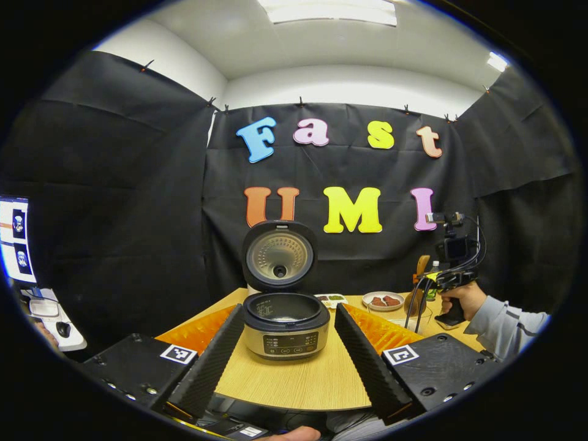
Prompt: Please estimate how far the spot at pixel [235, 248] lies from the spot at pixel [379, 130].
[A] 1237 millimetres
[B] 866 millimetres
Response: A

Prompt: From the camera, how far is the spot at pixel [337, 339]?
[A] 157 millimetres
[B] 481 millimetres
[C] 275 millimetres
Response: B

Prompt: What is the true 3D distance from the spot at pixel [344, 163] to the spot at pixel [337, 339]?
[A] 4044 millimetres
[B] 1004 millimetres
[C] 501 millimetres
[D] 2015 millimetres
Response: B

Prompt: Please identify which of the spot at pixel [378, 209] and the spot at pixel [309, 343] is nearest the camera.
[A] the spot at pixel [309, 343]
[B] the spot at pixel [378, 209]
Response: A

Prompt: how far away is the spot at pixel [378, 209] from the spot at pixel [326, 127]
[A] 669 millimetres
[B] 971 millimetres
[C] 460 millimetres
Response: A

Prompt: Given 800 millimetres, is the spot at pixel [379, 130] nearer the camera than that?
[A] Yes
[B] No
Response: B

Prompt: Can you tell how far the spot at pixel [235, 248] is from the camera?
[A] 3299 millimetres
[B] 1053 millimetres
[C] 1864 millimetres
[D] 595 millimetres
Response: B

